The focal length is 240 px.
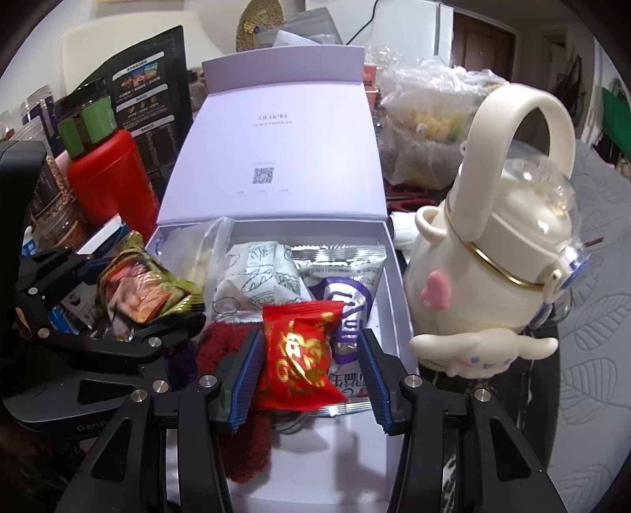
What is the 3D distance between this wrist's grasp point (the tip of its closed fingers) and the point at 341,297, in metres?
0.03

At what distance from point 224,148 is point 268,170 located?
6.6cm

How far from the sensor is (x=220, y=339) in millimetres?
137

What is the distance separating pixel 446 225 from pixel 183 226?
219 millimetres

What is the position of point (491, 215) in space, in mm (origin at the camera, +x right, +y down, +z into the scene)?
(74, -22, 78)

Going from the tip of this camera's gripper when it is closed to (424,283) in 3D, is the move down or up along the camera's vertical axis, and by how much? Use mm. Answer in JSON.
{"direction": "up", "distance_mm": 29}

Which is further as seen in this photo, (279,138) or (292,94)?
(292,94)

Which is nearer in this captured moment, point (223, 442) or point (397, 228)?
point (223, 442)

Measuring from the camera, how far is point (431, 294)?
0.379ft

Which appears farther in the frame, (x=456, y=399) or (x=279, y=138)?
(x=279, y=138)

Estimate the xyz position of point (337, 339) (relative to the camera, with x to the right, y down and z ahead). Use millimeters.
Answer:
(16, 41, 139)

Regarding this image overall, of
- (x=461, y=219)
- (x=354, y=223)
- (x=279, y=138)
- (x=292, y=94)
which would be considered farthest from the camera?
(x=292, y=94)

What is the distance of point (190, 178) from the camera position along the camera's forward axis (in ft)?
0.72

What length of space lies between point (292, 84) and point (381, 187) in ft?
0.66

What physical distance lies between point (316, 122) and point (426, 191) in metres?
0.19

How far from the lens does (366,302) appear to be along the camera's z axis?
151 millimetres

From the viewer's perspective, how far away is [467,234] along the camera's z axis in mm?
91

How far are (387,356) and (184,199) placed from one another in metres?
0.23

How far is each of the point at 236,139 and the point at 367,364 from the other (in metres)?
0.25

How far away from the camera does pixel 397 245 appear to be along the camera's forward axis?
23.6cm

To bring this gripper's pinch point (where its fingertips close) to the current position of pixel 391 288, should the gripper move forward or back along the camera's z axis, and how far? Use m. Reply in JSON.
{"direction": "forward", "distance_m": 0.047}

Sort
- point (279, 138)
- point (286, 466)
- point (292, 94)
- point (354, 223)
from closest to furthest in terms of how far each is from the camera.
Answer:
point (286, 466) → point (354, 223) → point (279, 138) → point (292, 94)

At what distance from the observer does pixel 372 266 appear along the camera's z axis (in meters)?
0.16

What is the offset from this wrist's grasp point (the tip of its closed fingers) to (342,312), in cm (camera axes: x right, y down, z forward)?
(1.8, -1.1, 1.4)

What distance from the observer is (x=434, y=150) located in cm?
26.9

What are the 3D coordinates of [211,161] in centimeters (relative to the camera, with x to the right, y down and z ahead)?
(-10.4, -11.3, 22.4)

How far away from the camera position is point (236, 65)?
0.23 metres
